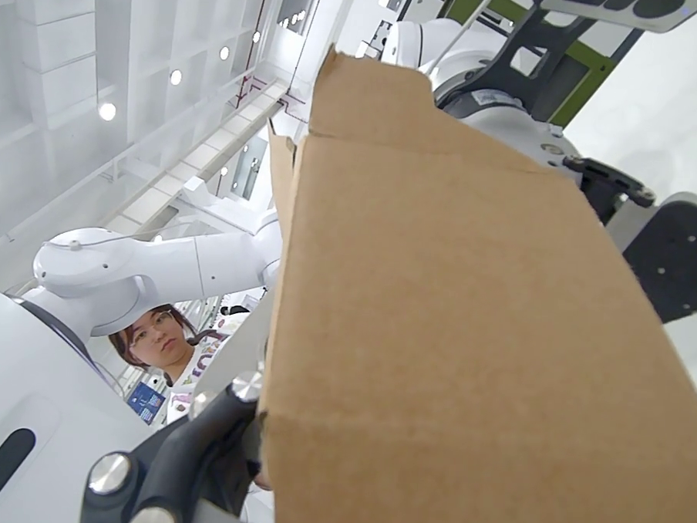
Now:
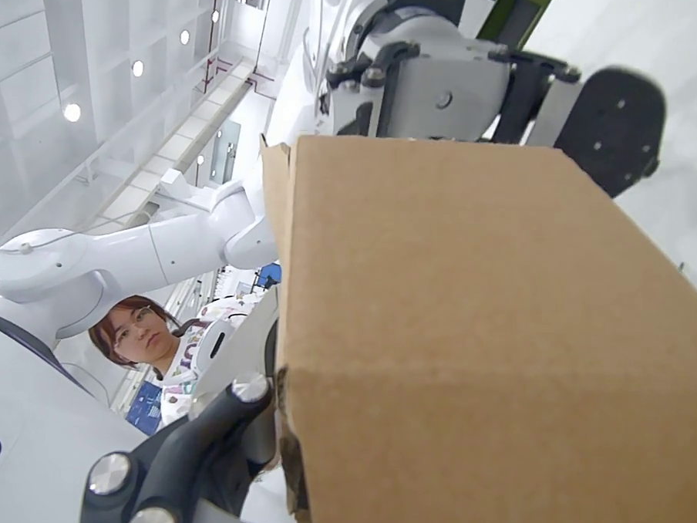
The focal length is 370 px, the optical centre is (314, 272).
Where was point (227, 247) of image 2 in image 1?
[267, 269]
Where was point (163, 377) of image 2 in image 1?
[172, 384]
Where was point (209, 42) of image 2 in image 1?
[247, 61]
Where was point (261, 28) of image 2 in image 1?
[299, 52]
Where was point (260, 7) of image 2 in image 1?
[300, 32]
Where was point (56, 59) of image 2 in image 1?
[99, 59]
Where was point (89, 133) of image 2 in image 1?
[120, 132]
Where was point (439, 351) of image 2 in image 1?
moved
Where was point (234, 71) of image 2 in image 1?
[268, 90]
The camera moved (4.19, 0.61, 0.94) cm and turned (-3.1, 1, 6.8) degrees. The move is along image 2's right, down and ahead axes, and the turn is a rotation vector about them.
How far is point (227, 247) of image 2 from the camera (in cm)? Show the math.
Match in image 1: (267, 269)
Lens distortion: small
Corrected for the turn = (267, 269) rotated by (3.1, -1, -6.8) degrees = (259, 255)
Parallax in x = 259 − 227 = 32 px
Pixels from centre = 259 − 314 = -55 px
Depth = (focal length × move right − pixels from centre × move ahead) / parallax = (370 × 4.19 − (-55) × 0.94) / 32 = (1550.3 − (-51.7)) / 32 = 1602 / 32 = 50.1 cm
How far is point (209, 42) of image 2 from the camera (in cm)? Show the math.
Match in image 1: (247, 61)
Lens distortion: small
Corrected for the turn = (247, 61) rotated by (3.1, -1, -6.8) degrees = (211, 43)
Parallax in x = 211 − 209 = 2 px, too small to triangulate
Depth by eye ≈ 586.7 cm
